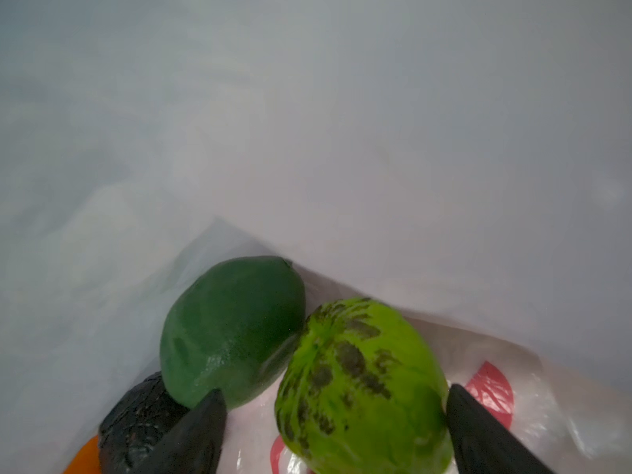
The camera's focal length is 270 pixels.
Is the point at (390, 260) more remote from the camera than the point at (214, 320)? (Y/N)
Y.

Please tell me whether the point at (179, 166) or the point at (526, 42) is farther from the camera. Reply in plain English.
That would be the point at (179, 166).

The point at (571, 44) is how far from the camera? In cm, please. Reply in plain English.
Depth: 14.1 cm.

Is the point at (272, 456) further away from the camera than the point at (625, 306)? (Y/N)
Y.

